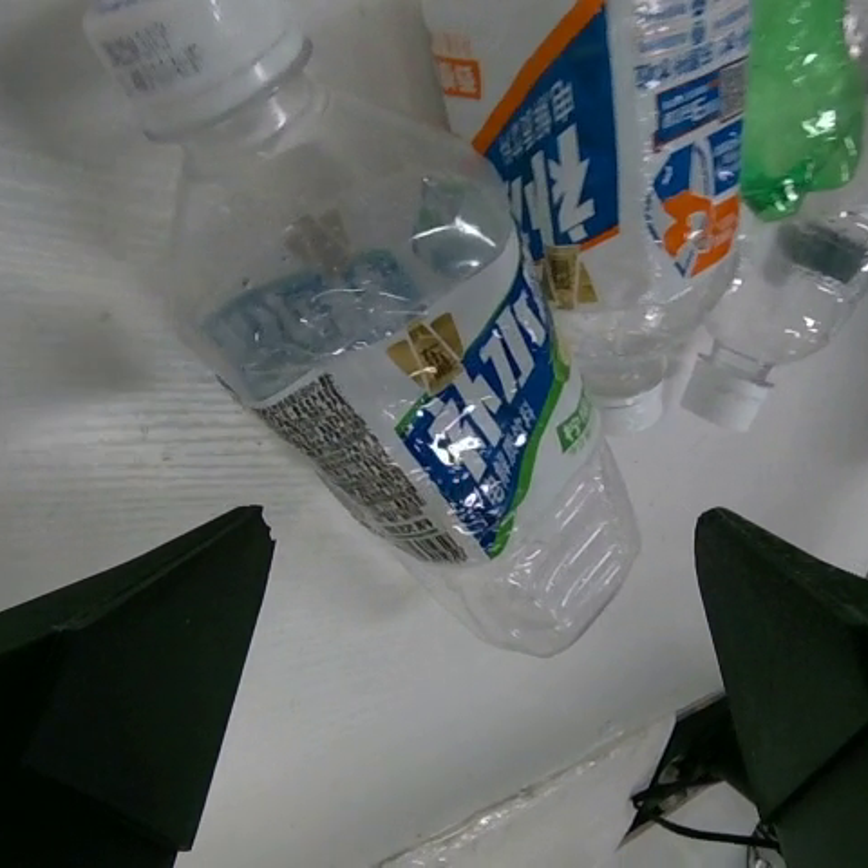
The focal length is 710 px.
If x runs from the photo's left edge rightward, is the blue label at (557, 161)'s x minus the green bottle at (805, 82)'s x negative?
Yes.
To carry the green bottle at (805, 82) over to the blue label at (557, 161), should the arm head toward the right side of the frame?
No.
